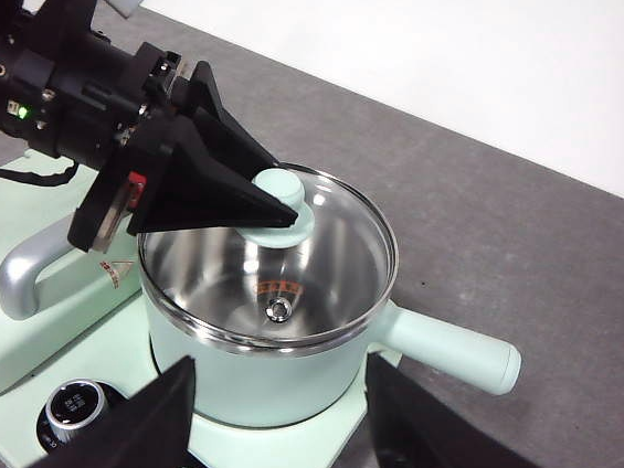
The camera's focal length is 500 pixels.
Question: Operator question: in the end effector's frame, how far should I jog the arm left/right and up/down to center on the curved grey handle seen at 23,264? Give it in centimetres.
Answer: 15.6 cm left; 4.5 cm down

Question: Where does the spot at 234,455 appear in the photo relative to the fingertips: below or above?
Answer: below

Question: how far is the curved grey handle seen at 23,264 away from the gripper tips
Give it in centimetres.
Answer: 24.1 cm

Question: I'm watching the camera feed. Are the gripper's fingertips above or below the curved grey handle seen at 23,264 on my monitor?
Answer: below

